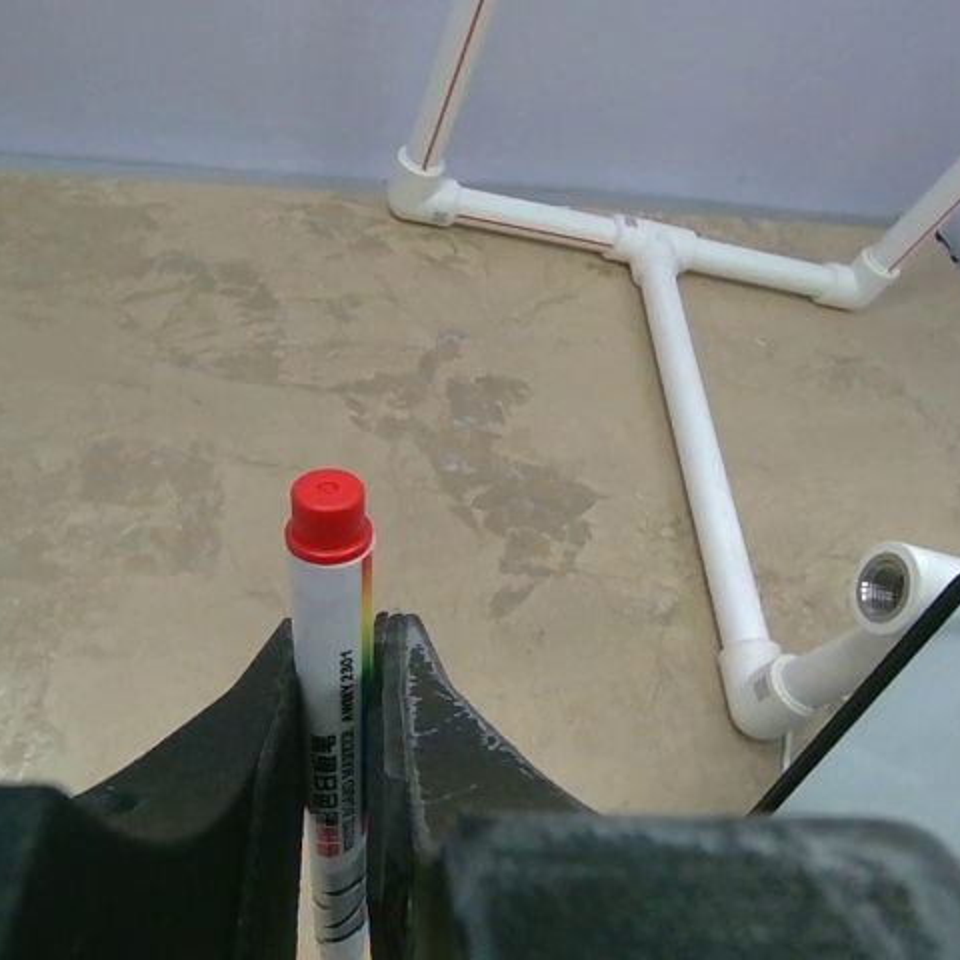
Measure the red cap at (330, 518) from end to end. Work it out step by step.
Actual size ≈ 1.1 cm
Edge pixels: (330, 469), (330, 563)
Size in the image = 563 - 469 = 94 px
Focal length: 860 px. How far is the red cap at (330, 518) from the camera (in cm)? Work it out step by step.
Distance from the camera = focal length * actual size / size in the image = 860 * 1.1 / 94 = 10.1 cm
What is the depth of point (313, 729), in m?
0.09
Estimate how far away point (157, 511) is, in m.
0.44
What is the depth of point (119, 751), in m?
0.38
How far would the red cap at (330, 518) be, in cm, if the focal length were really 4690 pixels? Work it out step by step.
Distance from the camera = focal length * actual size / size in the image = 4690 * 1.1 / 94 = 54.9 cm
